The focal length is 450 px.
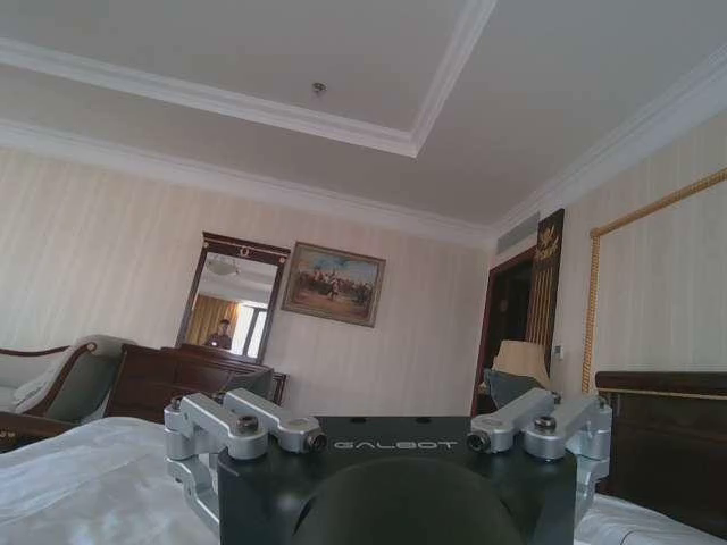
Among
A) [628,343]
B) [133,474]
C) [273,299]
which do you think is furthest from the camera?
[273,299]

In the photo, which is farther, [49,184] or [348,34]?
[49,184]

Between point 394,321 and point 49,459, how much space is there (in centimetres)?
296.3

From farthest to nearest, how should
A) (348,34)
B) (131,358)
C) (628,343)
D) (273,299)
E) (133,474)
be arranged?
(273,299), (131,358), (348,34), (628,343), (133,474)

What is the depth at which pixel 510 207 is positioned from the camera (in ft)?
11.795

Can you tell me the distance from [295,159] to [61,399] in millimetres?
2283

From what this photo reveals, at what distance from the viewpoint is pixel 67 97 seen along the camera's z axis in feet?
10.266

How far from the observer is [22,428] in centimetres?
158.4

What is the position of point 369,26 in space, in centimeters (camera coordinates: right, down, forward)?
(5.4, -123.1, 217.0)

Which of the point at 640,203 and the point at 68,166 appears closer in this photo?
the point at 640,203

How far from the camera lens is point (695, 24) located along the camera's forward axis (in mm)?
1726

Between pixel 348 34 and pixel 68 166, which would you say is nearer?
pixel 348 34

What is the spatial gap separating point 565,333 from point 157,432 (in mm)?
2177

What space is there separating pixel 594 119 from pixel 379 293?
2.085 m

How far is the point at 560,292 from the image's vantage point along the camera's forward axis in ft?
8.921

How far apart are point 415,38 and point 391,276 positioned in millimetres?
2084

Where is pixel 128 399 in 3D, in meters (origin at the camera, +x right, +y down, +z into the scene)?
(-1.572, 0.837, 3.030)

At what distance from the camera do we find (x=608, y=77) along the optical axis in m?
2.064

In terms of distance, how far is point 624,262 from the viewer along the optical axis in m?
2.185

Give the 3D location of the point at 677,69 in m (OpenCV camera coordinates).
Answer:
(1.408, -0.917, 1.949)

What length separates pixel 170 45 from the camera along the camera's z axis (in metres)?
2.570

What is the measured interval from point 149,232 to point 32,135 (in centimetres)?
129.9

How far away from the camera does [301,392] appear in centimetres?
362.1
